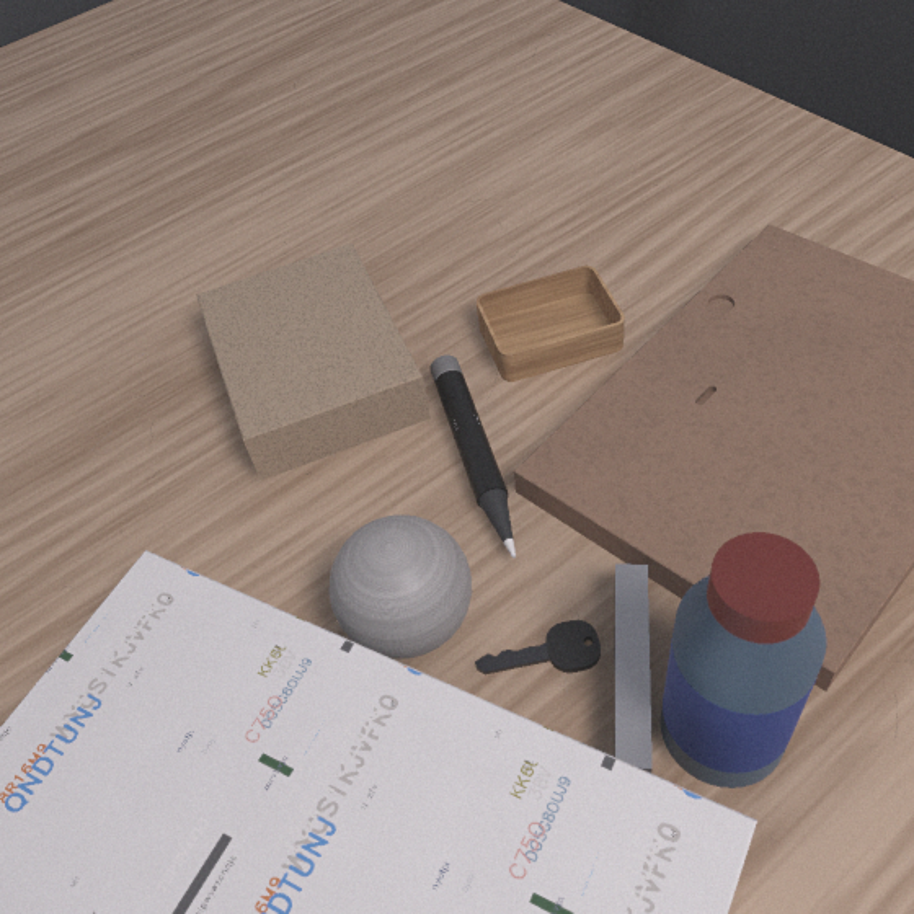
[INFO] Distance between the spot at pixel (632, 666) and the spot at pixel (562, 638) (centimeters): 3.8 cm
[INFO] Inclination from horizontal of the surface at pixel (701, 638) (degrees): 65°
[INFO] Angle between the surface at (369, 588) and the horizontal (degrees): 36°
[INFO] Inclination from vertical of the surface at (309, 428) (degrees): 0°
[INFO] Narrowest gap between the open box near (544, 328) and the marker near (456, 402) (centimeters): 1.9 cm
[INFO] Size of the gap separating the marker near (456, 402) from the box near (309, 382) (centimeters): 0.7 cm
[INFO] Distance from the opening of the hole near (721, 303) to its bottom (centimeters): 0.3 cm
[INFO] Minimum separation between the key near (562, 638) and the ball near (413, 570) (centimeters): 1.5 cm
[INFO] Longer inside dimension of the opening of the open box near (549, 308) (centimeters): 6.3 cm
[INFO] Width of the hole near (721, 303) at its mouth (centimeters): 1.3 cm
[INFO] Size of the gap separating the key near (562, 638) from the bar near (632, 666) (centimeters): 0.5 cm
